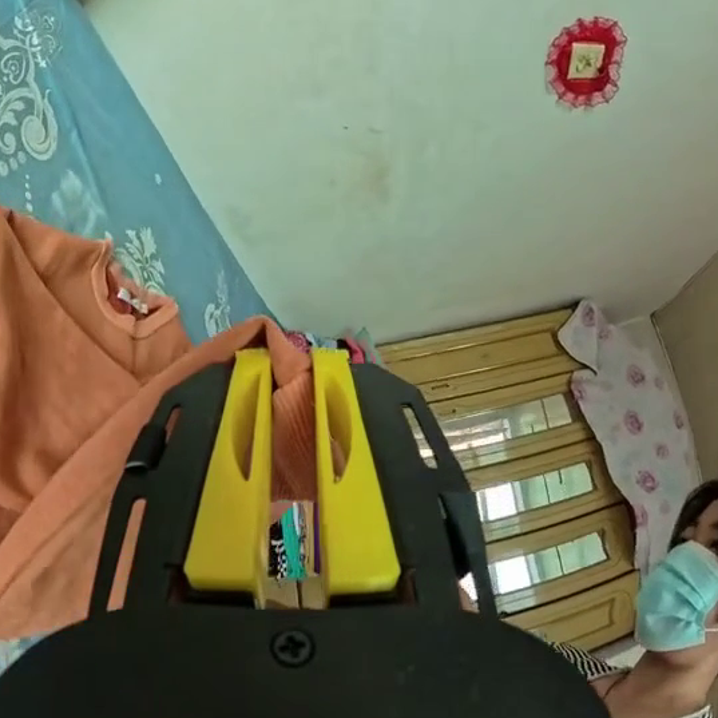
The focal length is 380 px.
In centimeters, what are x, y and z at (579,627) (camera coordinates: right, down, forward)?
(148.2, 165.5, 181.6)

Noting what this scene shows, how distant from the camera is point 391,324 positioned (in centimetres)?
241.4

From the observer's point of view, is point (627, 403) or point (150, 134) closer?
point (150, 134)

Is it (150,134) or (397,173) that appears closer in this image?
(150,134)

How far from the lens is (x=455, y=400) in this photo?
2.472 m

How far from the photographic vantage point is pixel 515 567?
207.1cm

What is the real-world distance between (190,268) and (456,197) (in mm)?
1073

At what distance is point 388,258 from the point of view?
1.762 m

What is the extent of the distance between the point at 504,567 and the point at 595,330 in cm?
172.5

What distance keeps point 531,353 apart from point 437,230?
1.349 m

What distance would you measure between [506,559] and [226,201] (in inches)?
96.91

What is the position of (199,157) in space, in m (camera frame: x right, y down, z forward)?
(-0.473, -0.637, 0.998)

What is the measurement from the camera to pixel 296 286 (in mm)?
1819

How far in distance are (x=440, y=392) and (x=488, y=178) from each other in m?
1.460

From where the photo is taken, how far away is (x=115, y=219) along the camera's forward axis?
0.626m

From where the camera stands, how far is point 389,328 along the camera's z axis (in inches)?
97.28

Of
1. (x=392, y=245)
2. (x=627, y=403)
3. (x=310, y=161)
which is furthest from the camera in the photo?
(x=627, y=403)

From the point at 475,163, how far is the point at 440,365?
4.895 feet

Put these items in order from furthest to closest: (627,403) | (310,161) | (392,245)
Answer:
(627,403), (392,245), (310,161)

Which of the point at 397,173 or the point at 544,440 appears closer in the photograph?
the point at 397,173

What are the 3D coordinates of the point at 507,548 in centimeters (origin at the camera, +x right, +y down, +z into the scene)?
(97.4, 117.1, 212.4)

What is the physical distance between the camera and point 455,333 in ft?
8.661

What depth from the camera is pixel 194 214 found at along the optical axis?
106.2cm
